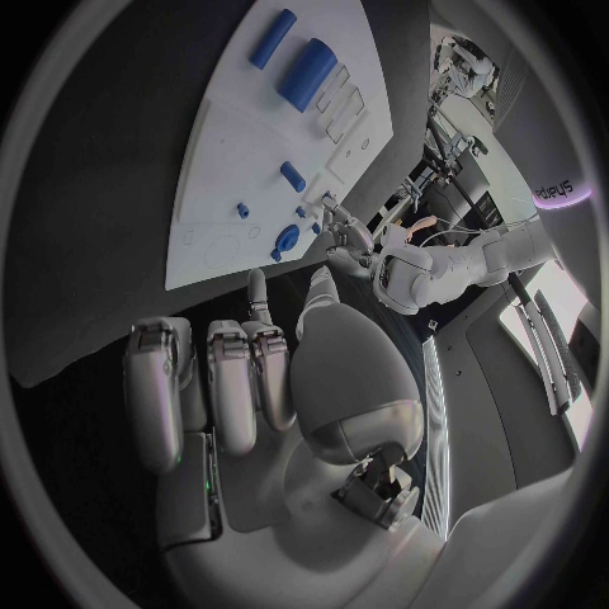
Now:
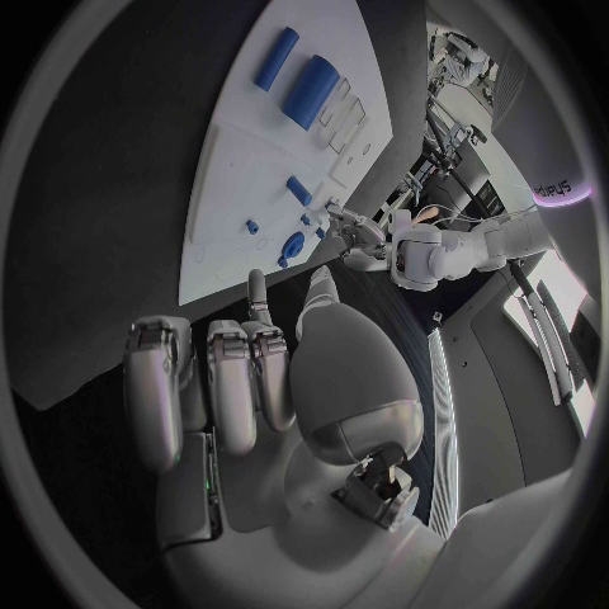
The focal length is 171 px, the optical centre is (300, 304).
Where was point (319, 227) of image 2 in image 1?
[315, 222]
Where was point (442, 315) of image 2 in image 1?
[437, 323]
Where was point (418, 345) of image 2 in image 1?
[412, 352]
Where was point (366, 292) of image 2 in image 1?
[361, 296]
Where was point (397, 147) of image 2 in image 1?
[397, 147]
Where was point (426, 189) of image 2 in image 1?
[426, 196]
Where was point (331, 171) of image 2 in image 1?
[329, 163]
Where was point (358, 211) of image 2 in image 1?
[353, 210]
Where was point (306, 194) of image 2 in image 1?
[300, 180]
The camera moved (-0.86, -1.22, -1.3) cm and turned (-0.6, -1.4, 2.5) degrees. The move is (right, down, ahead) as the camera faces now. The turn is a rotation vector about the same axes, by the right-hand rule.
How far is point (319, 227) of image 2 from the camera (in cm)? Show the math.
Match in image 1: (315, 222)
Lens distortion: too large to triangulate
Depth ≈ 41.8 cm
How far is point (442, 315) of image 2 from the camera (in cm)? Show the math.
Match in image 1: (437, 323)
Lens distortion: too large to triangulate
Depth ≈ 249.2 cm
